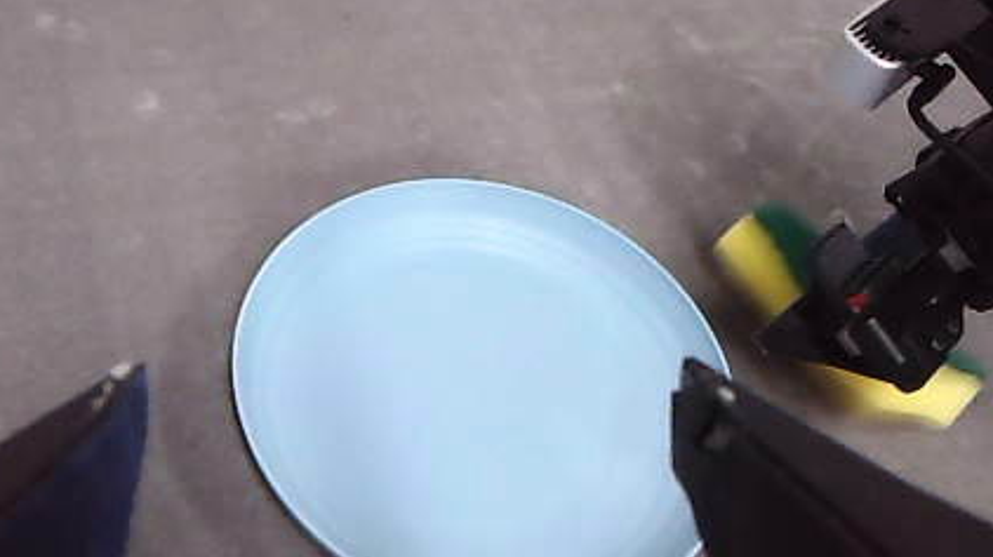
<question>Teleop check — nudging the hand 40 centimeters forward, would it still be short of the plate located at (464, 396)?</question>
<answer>no</answer>
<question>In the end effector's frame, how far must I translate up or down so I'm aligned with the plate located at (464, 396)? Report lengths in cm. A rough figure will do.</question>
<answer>16 centimeters down</answer>
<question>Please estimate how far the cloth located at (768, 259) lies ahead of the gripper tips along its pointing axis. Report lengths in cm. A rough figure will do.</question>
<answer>31 centimeters</answer>
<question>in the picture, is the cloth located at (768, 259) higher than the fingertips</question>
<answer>yes</answer>
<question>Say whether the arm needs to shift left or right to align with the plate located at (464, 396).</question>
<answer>right</answer>
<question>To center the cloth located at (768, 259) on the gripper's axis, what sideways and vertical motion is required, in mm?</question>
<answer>156 millimeters to the right, 124 millimeters down</answer>
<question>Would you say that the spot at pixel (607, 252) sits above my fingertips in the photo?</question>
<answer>yes</answer>
